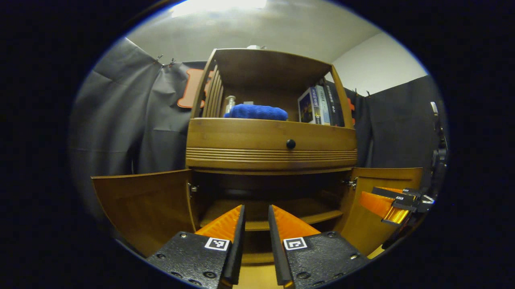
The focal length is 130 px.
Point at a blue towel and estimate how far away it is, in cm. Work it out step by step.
Pixel: (242, 110)
Endpoints: (230, 110), (287, 113)
Size in pixels = sqrt((287 - 230)^2 + (113 - 110)^2) = 57 px
Actual size: about 16.8 cm
Distance from the camera = focal length * actual size / size in pixels = 130 * 16.8 / 57 = 38.3 cm
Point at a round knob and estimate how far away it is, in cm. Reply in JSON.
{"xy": [290, 143], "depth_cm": 31.3}
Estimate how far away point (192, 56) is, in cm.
71.9
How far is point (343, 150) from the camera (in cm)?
33.4
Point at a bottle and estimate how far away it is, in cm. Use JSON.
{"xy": [231, 97], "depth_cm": 56.7}
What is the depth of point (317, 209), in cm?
41.7
